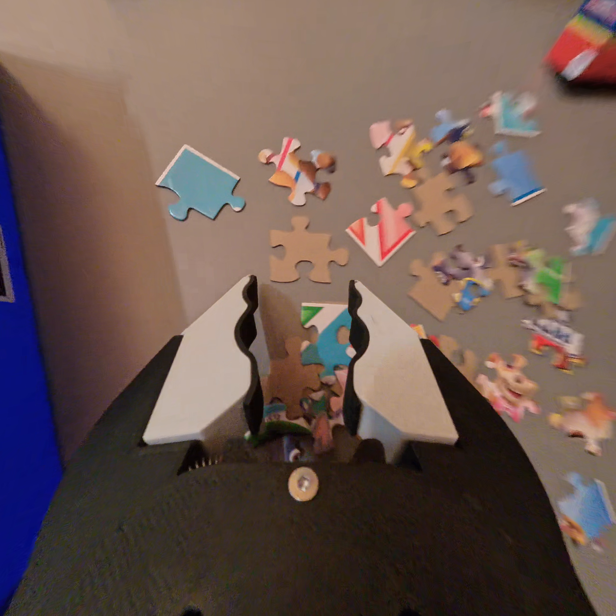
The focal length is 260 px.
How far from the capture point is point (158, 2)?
0.551ft

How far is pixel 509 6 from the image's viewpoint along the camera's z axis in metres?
0.222

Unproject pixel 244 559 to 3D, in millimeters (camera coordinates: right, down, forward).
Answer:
(-10, 40, 41)

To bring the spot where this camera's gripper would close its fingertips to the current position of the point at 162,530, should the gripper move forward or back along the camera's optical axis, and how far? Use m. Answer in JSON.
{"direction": "back", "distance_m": 0.109}

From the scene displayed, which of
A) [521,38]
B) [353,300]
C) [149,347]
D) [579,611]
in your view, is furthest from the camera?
[521,38]

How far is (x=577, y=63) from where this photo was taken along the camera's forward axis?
203 mm

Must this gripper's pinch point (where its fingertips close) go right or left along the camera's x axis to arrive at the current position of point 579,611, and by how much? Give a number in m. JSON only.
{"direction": "right", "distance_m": 0.041}

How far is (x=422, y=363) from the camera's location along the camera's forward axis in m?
0.082

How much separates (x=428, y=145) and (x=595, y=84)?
7.28 inches

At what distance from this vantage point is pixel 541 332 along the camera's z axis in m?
0.191

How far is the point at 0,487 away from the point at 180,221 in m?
0.140

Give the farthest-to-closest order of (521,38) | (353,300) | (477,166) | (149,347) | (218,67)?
(521,38) > (477,166) > (218,67) > (149,347) > (353,300)

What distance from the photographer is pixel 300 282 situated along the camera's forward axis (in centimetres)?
16.5

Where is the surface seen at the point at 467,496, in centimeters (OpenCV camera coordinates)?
(3.2, 3.8, 5.2)

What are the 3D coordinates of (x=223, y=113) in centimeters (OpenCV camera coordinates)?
(-5.5, -12.6, 16.8)

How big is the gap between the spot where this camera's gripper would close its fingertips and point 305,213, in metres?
0.052

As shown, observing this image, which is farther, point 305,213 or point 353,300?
point 305,213

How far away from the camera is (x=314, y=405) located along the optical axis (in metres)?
0.155

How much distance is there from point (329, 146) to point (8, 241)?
19.0cm

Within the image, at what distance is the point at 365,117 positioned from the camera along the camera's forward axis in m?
0.186

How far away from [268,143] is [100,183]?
0.104 metres

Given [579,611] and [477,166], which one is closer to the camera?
[579,611]

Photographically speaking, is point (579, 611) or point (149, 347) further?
point (149, 347)

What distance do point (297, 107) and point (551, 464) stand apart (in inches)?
11.96

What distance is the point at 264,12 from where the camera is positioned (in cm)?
18.1

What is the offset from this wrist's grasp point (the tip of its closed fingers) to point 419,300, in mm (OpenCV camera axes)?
(76, 9, 24)

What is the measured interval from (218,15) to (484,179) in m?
0.221
